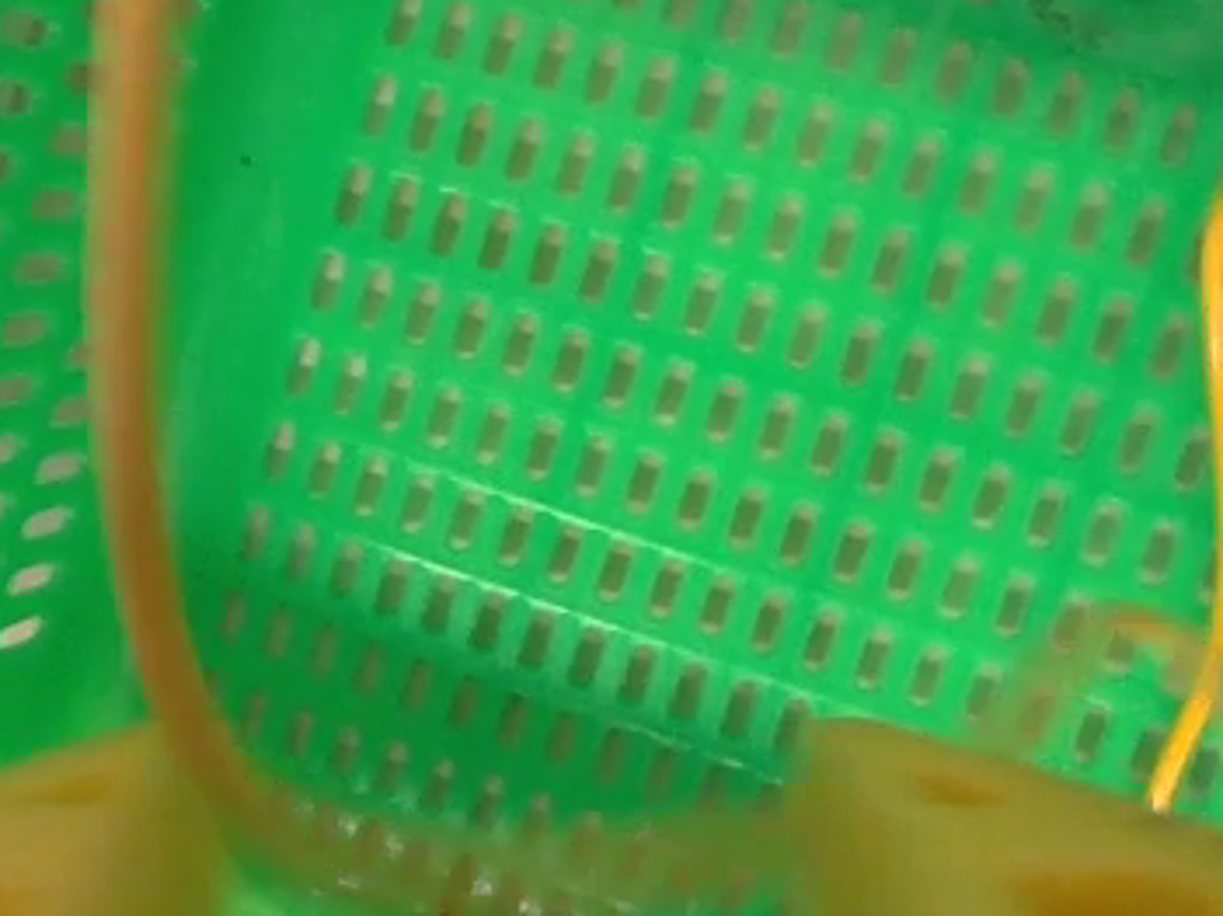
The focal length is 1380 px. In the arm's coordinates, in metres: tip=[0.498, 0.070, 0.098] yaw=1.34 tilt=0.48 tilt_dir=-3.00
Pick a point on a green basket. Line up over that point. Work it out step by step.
Green basket: at (785, 290)
Spot straight below the gripper: (628, 544)
Gap right in the image: about 0.020 m
Gap up in the image: about 0.031 m
Image right, in the arm's axes = (cos(yaw), sin(yaw)) = (cos(1.34), sin(1.34)) = (0.229, 0.973)
Image up, in the arm's axes = (-sin(yaw), cos(yaw)) = (-0.973, 0.229)
Move = gap right * image right + gap up * image up = 0.020 * (0.229, 0.973) + 0.031 * (-0.973, 0.229) = (-0.026, 0.027) m
Goal = tip + move = (0.498, 0.070) + (-0.026, 0.027) = (0.472, 0.097) m
Distance to move = sqrt((-0.026)^2 + 0.027^2) = 0.037 m
Lined up before the move (within 0.02 m)? 0.037 >= 0.02, so no
